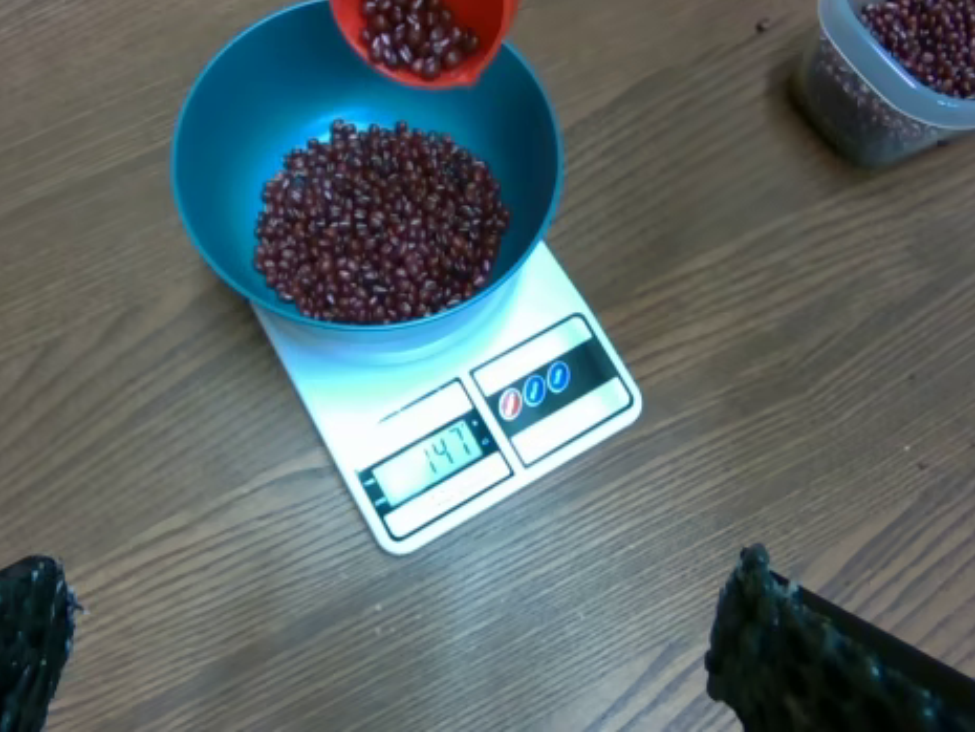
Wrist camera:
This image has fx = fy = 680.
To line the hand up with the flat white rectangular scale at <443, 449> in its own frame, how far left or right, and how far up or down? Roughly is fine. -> 1 in to the right; 5 in down
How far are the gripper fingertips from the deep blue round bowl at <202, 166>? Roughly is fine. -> 10 in
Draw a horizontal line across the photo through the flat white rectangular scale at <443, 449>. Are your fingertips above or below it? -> below
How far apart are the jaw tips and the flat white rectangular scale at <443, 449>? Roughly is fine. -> 10 in
